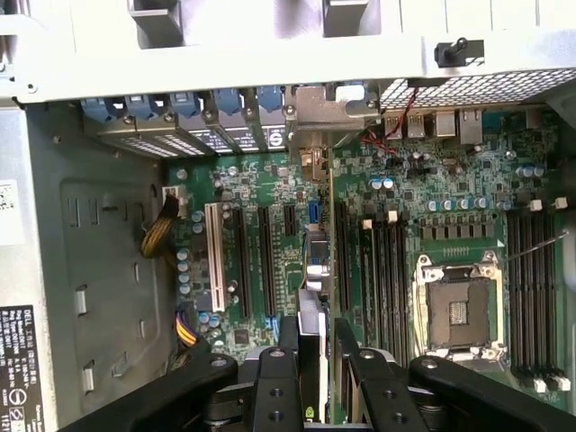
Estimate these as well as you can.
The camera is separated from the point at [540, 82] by twenty centimetres.
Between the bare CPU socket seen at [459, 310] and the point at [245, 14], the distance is thirty-one centimetres.
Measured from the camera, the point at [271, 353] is eleven centimetres away.
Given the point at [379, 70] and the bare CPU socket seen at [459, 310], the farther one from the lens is the bare CPU socket seen at [459, 310].
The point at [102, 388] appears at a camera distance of eighteen centimetres.
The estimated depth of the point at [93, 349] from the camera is eighteen centimetres.
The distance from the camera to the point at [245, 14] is thirty centimetres.
